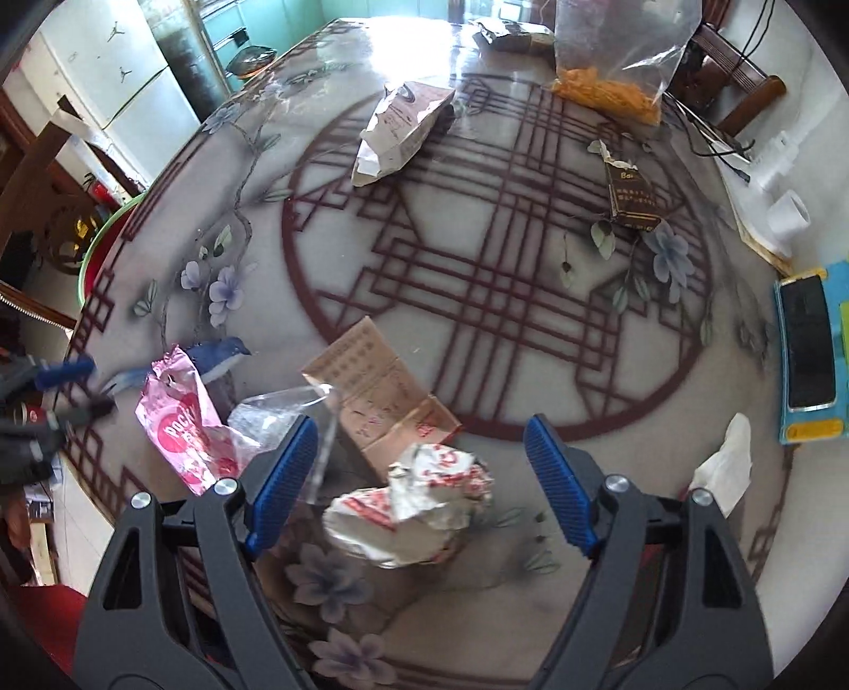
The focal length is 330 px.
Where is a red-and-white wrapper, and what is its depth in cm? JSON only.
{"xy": [411, 520], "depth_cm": 13.1}
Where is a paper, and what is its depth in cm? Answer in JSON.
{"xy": [387, 413], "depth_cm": 18.9}
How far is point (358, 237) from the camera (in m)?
0.244
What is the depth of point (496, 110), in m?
0.297
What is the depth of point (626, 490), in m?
0.065
